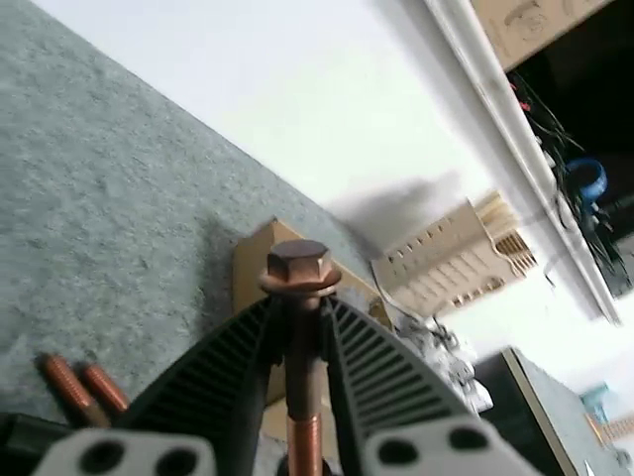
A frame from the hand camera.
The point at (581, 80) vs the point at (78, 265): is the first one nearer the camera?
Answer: No.
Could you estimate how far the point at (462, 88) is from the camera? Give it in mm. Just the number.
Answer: 517
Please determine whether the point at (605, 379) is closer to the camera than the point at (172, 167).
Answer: No.
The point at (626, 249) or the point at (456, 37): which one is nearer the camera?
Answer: point at (456, 37)
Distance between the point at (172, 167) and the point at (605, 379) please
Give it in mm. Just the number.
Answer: 1822
